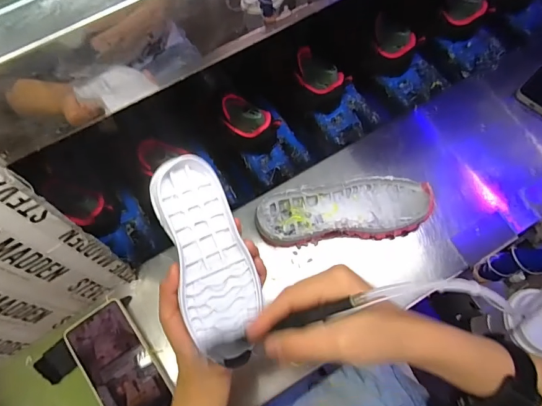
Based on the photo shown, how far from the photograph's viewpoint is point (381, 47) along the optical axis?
24.74 inches

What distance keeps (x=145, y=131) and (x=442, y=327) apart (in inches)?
21.89

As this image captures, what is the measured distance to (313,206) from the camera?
1.779 feet

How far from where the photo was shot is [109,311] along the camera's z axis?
1.645 feet

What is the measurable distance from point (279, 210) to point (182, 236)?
202 mm

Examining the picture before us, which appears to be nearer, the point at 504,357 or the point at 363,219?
the point at 504,357

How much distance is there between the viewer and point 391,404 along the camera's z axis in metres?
0.553

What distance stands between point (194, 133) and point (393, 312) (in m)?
0.524

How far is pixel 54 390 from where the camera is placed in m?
0.709

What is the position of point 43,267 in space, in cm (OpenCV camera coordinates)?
(-24.0, 6.8, 40.0)

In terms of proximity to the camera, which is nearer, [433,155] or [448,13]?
[433,155]

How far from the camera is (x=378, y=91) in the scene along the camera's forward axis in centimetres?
70.5

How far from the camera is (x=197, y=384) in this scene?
0.370 m

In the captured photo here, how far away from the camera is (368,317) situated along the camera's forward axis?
0.290 meters

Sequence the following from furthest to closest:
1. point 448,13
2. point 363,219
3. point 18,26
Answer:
point 448,13 → point 363,219 → point 18,26

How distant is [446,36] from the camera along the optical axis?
708 mm

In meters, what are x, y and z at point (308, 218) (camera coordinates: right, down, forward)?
(0.053, 0.022, 0.537)

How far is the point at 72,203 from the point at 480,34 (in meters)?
0.759

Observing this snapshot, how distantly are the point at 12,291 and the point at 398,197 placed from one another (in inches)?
19.51

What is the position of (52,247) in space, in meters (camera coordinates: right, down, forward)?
(-0.222, 0.045, 0.387)

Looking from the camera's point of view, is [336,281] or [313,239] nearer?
[336,281]

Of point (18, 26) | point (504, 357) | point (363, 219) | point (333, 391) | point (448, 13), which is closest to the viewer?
point (18, 26)

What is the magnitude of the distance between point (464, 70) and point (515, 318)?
0.425 m
